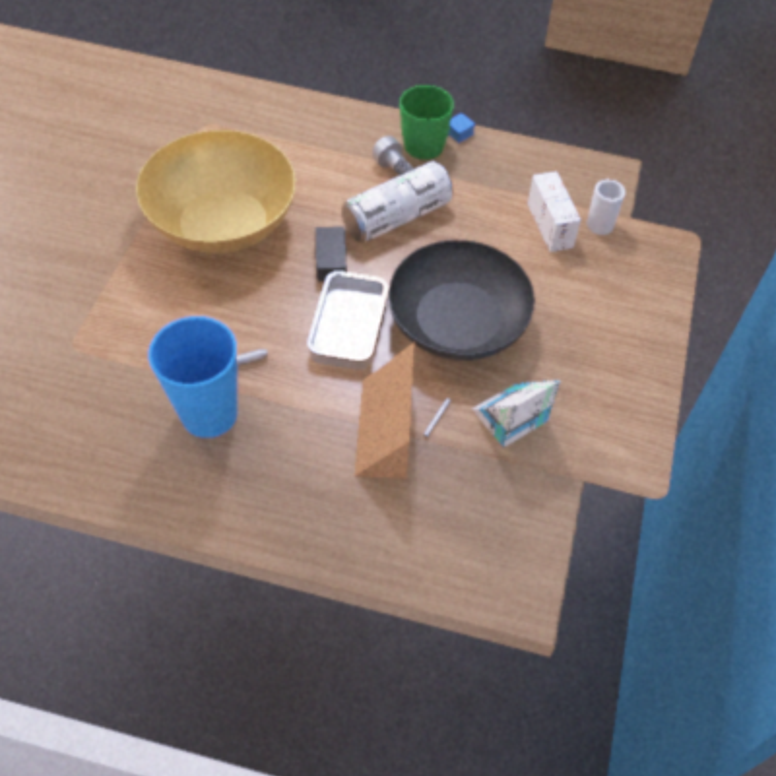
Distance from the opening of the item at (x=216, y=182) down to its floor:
6.1 cm
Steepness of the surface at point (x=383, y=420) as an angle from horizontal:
55 degrees
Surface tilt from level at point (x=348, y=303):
0 degrees
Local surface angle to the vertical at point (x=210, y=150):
27 degrees
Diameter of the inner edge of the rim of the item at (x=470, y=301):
16.1 cm
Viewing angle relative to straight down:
34 degrees
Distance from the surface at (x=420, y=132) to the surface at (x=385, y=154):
5.2 cm
